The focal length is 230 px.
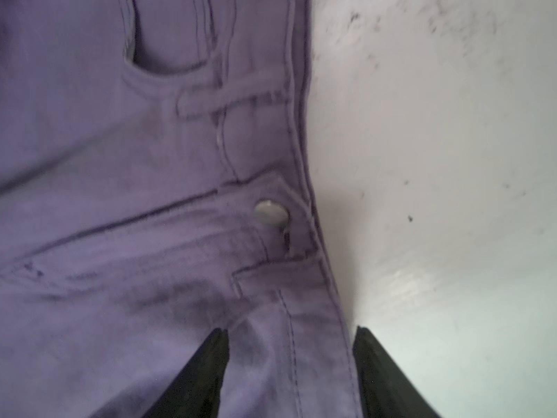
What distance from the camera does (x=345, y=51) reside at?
0.389 feet

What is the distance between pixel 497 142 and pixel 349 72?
7.7cm

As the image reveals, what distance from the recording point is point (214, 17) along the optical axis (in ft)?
0.398

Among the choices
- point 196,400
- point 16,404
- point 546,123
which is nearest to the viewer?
point 196,400

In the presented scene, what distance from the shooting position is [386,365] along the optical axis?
71mm

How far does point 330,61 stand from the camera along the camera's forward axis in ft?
0.396

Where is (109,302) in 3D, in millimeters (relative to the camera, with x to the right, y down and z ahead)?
(-98, 51, 142)

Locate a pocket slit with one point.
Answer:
(164, 65)

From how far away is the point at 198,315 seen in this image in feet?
0.444

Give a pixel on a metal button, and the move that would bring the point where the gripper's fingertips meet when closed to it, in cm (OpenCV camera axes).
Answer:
[271, 213], offset (-0.9, -4.8, 3.1)

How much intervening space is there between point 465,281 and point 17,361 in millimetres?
268

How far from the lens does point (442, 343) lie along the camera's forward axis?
11.8cm

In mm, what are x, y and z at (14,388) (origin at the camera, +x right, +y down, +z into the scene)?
(-169, 107, 160)

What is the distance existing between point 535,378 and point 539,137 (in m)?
0.108

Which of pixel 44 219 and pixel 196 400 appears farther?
pixel 44 219

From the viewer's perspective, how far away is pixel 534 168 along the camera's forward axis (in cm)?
10.2

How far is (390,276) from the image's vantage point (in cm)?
12.2

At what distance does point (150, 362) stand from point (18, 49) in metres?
0.185
